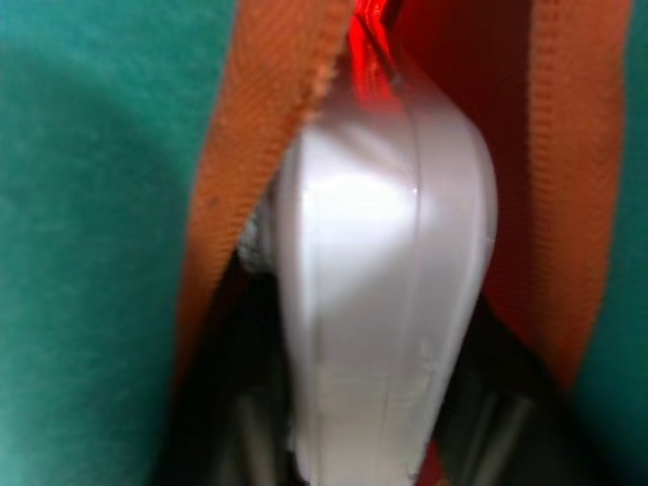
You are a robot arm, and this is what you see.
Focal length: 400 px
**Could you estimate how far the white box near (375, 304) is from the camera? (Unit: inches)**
2.3 inches.

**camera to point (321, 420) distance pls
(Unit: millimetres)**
67 millimetres.

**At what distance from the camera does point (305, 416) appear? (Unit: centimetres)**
6.8 centimetres.

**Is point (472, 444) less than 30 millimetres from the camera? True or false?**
False.

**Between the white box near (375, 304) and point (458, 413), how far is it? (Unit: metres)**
0.024 metres.

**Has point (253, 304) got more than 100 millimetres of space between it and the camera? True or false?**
False.

